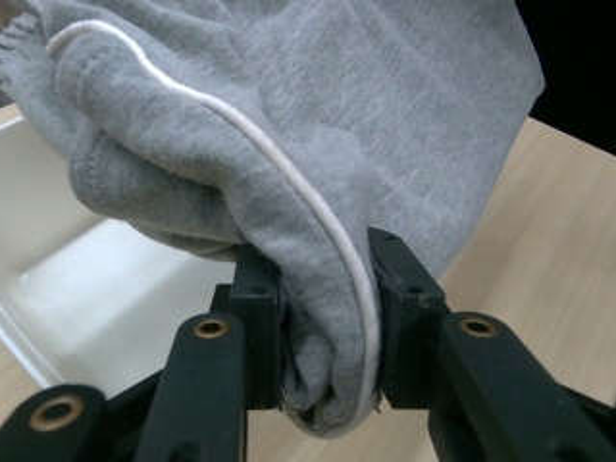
Prompt: whether the surface at (172, 145) is farther from the viewer than the surface at (414, 87)
Write 1 for yes and 0 for no.
Response: 0

Prompt: Camera-to-fabric near (330, 318) range? Round it.
Response: 8 cm

Prompt: Distance of the surface at (208, 39) relative to the fabric near (330, 318)? Round it.
Response: 8 cm

Prompt: Which is closer to where the photo was taken from, the surface at (141, 77) or the surface at (208, 39)?
Response: The surface at (141, 77)

